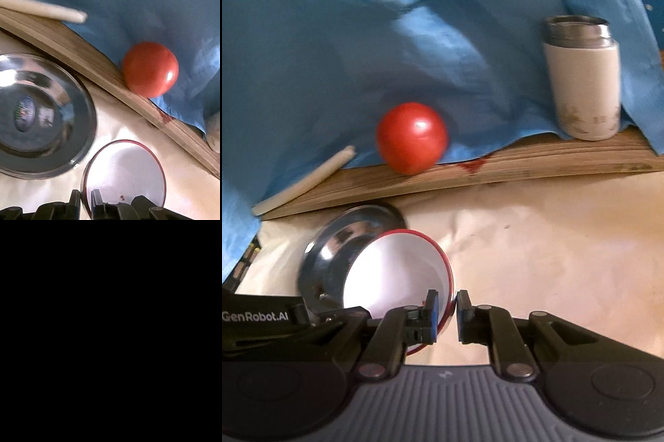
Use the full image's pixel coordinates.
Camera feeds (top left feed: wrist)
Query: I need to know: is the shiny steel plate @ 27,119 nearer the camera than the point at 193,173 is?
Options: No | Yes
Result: Yes
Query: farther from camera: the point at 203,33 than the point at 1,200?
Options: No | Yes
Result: Yes
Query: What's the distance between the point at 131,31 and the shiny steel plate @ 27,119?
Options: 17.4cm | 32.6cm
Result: 17.4cm
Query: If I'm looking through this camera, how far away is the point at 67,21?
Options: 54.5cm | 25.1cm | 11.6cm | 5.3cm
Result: 25.1cm
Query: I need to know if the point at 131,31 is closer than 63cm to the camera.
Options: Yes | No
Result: Yes
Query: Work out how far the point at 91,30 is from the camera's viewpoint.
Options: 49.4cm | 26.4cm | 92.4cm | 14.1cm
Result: 26.4cm
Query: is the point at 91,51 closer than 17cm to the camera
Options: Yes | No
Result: No
